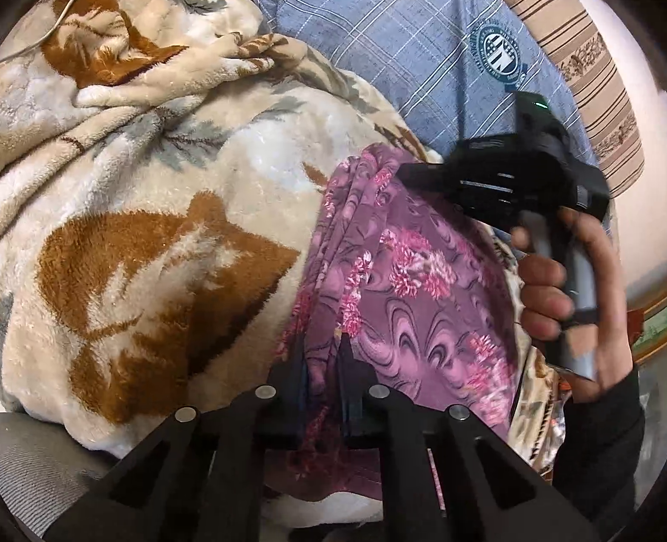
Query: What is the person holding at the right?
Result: A black and grey handheld gripper device
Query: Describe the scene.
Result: A purple floral cloth lies among soft furnishings, beside a plush cream blanket with brown leaf-like patterns and in front of blue plaid fabric. A hand at the right holds a black and grey device against the purple cloth, while black gripper jaws reach in from the bottom.
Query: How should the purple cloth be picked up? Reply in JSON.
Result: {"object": "purple floral cloth", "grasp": "pinch a raised fold between the jaws", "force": "gentle", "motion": "lift slowly so it does not snag or drag other fabric"}
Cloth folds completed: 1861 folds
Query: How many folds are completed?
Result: 1861 folds have been completed.
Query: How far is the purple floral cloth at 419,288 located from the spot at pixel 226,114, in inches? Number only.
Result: 7.4
